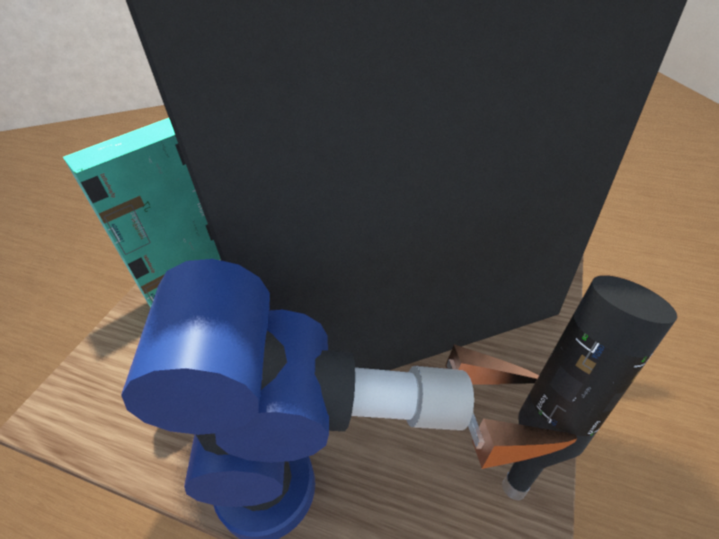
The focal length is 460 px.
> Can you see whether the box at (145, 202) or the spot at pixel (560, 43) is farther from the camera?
The box at (145, 202)
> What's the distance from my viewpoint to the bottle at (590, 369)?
43.6 centimeters
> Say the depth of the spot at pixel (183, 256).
80.5 centimeters
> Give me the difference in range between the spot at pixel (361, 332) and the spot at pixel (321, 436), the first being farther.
23.9 centimeters
